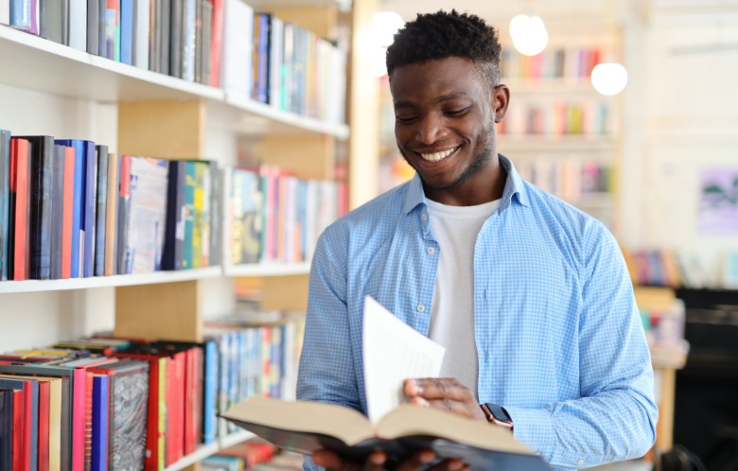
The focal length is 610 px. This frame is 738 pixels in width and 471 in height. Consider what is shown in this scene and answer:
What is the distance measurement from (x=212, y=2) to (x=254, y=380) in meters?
1.10

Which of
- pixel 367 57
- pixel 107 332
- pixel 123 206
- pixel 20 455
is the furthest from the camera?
pixel 367 57

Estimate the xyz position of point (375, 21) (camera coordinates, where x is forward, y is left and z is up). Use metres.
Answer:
(2.84, -0.03, 1.00)

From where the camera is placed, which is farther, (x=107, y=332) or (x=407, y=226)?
(x=107, y=332)

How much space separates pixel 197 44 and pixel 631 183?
13.5ft

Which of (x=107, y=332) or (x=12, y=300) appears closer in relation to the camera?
(x=12, y=300)

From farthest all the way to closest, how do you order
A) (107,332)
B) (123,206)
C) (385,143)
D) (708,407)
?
(385,143), (708,407), (107,332), (123,206)

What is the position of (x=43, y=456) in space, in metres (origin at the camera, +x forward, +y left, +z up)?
(1.16, 0.62, -0.42)

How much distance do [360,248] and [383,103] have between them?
13.0 ft

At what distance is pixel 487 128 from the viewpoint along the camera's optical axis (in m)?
1.18

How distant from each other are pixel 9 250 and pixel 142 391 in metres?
0.46

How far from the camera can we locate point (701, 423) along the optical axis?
4152 millimetres

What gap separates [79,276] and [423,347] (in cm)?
73

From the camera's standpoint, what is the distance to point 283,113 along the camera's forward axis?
1962 mm

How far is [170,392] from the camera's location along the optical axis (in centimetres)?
147

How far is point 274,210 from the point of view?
1.98 meters

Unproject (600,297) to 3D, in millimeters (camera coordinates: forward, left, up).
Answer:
(1097, -417, -112)

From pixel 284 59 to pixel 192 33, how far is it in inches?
18.5

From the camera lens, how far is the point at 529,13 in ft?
16.1

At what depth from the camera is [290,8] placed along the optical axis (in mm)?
2355

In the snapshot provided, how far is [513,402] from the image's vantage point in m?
1.08

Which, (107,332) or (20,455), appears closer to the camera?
(20,455)

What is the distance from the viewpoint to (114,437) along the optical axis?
130cm
